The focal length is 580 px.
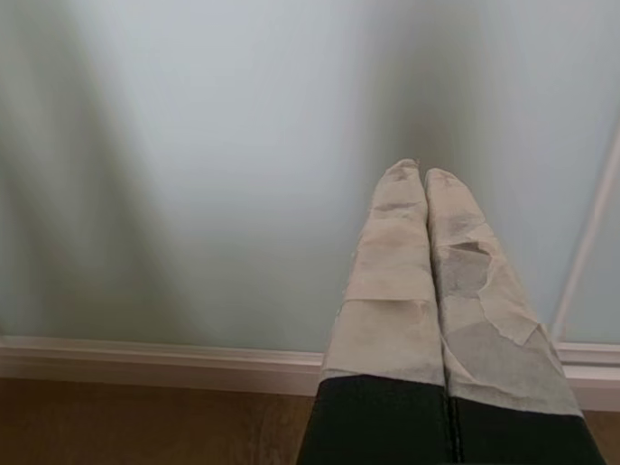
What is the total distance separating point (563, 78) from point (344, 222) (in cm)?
28.8

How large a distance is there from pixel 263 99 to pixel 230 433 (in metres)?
0.51

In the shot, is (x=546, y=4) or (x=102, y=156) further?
(x=102, y=156)

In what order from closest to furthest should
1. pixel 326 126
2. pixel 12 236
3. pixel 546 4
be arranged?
pixel 546 4 < pixel 326 126 < pixel 12 236

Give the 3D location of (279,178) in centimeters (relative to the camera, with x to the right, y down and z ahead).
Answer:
(-3.2, -6.1, 65.7)

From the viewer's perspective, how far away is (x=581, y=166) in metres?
0.58

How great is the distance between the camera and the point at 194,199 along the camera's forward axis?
2.287 feet

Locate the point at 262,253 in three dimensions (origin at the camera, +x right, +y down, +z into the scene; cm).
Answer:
(-5.7, 2.5, 73.8)

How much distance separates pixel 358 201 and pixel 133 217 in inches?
10.91

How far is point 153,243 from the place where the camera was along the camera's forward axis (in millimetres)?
755

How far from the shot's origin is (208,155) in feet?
2.14

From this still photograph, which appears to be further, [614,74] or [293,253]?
[293,253]

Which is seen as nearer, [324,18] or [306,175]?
[324,18]

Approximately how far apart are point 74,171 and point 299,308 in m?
0.33

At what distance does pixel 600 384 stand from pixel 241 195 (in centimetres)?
56.3

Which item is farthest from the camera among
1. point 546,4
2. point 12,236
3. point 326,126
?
point 12,236

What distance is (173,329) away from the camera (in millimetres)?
864

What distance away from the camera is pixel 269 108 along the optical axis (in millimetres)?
600

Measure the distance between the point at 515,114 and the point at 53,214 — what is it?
1.824 feet

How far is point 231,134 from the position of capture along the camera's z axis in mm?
628

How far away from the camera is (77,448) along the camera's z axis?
86.7 cm

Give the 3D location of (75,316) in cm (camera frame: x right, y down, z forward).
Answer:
(-33.4, 12.0, 87.8)

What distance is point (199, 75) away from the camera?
0.59 metres
